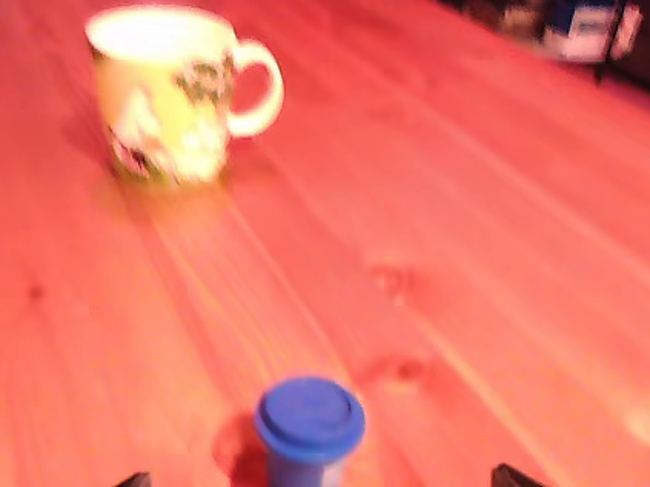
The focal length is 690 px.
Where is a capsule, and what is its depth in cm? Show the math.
Position in the image: (309, 441)
Edge pixels: (253, 419), (345, 461)
Apparent span = √((345 - 253)² + (461 - 419)²) = 101 px
True span ≈ 3.3 cm
Depth = focal length · true span / apparent span = 690 · 3.3 / 101 = 22.5 cm
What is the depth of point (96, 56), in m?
0.38
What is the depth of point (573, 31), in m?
2.36
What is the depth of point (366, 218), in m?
0.40
